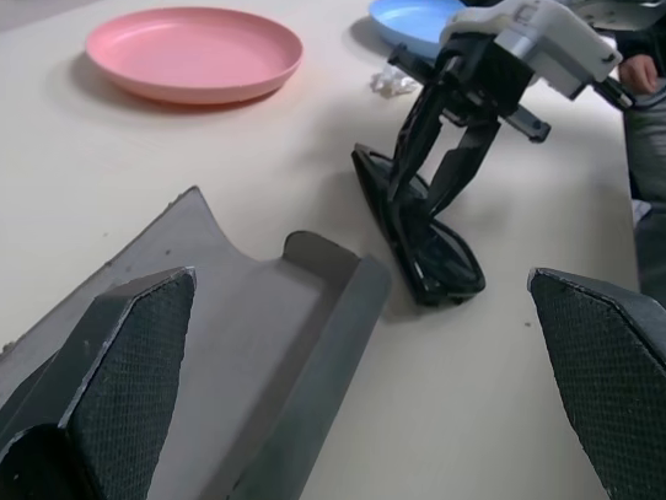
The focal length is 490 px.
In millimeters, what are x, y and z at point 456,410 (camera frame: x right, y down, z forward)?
(52, 68, 205)

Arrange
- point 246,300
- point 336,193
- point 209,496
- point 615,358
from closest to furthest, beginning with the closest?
point 615,358 → point 209,496 → point 246,300 → point 336,193

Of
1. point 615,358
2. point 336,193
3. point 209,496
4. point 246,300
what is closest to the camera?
point 615,358

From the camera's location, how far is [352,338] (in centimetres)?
20.2

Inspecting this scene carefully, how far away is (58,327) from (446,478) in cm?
15.7

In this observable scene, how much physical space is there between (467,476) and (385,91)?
345 millimetres

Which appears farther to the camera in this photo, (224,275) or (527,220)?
(527,220)

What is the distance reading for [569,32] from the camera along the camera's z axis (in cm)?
21.5

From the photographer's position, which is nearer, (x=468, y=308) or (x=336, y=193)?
(x=468, y=308)

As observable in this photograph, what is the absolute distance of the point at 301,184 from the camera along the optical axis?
0.32 meters

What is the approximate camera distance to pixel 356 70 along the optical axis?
47.0cm

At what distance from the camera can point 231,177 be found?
0.32 m

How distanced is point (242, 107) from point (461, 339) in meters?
0.26

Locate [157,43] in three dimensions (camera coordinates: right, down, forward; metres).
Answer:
(-0.167, -0.197, 0.452)

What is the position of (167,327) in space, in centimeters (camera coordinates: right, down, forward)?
(-2.9, 1.4, 8.5)

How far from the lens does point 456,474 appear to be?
0.18m

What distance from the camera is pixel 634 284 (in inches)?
10.99

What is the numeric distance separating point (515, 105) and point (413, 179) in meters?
0.07

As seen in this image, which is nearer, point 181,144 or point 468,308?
point 468,308

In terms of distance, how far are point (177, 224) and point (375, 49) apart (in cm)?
37.0

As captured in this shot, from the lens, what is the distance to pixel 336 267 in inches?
9.52

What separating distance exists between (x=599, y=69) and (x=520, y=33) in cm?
3.9

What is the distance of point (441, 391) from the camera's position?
0.21 metres
